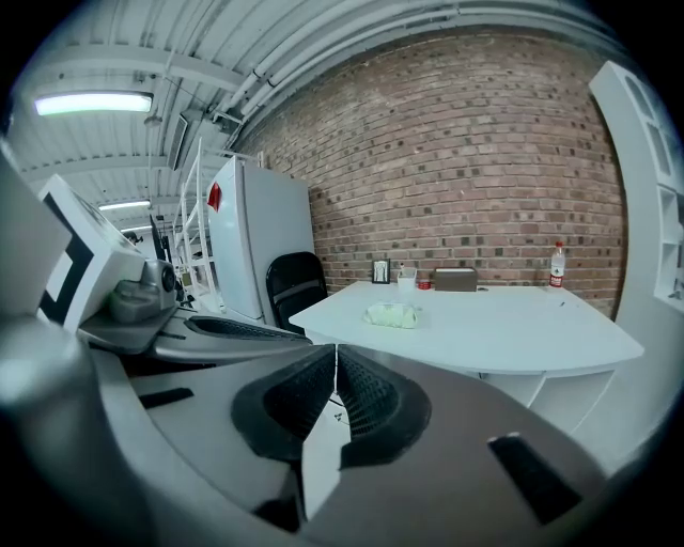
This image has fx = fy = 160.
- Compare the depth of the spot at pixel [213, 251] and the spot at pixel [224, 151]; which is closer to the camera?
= spot at pixel [213, 251]
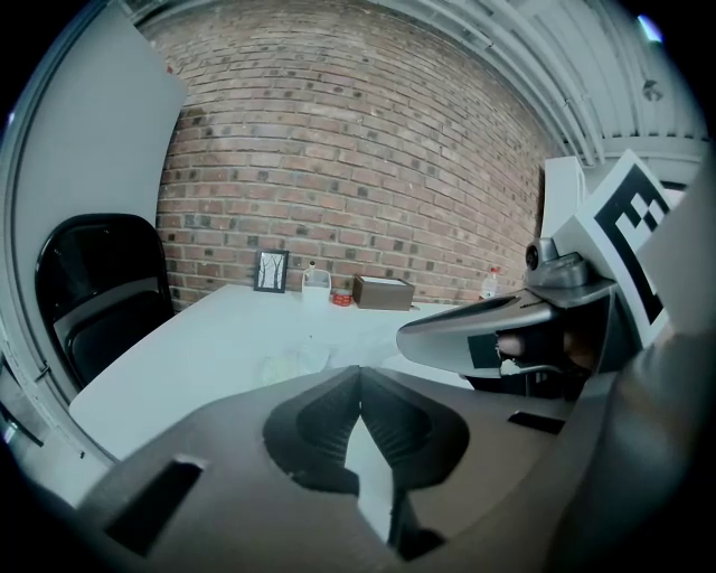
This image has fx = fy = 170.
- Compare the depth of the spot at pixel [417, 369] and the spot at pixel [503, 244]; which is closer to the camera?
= spot at pixel [417, 369]
